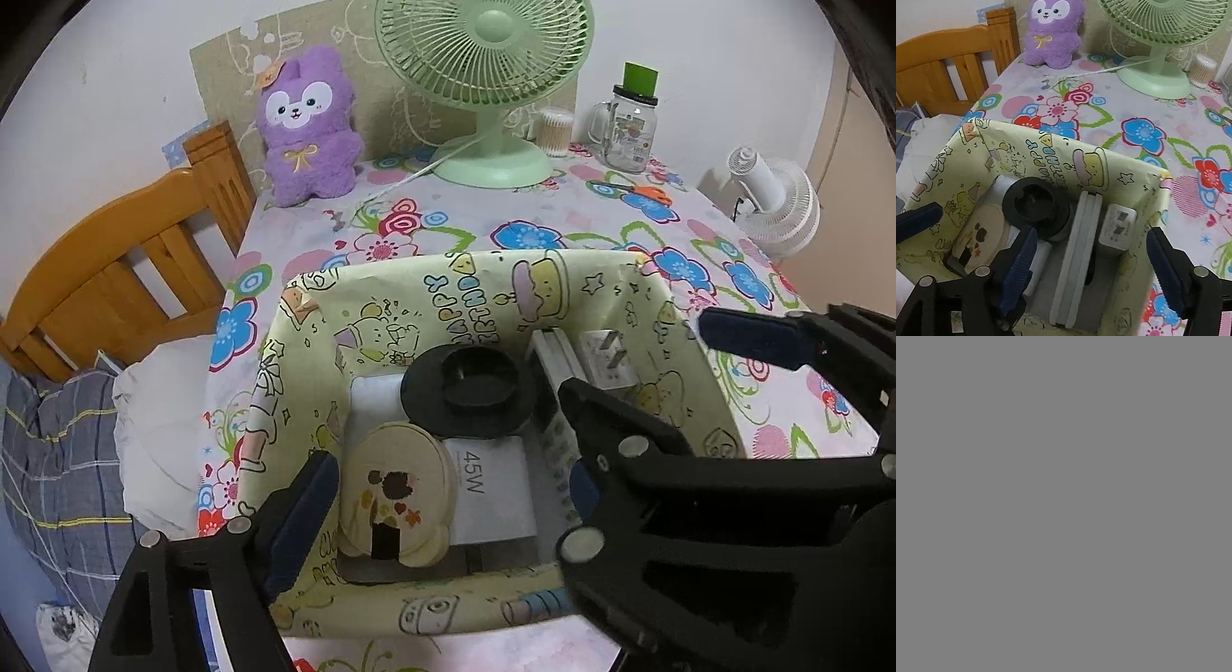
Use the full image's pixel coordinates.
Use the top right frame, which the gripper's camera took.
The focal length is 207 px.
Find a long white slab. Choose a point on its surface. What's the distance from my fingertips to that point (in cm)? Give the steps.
Where the fingertips would meet: pixel (1092, 234), depth ≈ 12.9 cm
Long white slab: pixel (1074, 260), depth ≈ 15.5 cm
Ahead = object depth − fingertip depth = 15.5 − 12.9 = 2.6 cm
Right of the fingertips ≈ -1.4 cm
Down from the fingertips ≈ 2.9 cm
Total distance = √(ahead² + right² + down²) = √(2.6² + (-1.4)² + 2.9²) = 4.1 cm
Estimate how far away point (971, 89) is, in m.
0.57
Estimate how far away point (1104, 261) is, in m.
0.20
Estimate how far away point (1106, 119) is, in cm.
32.4
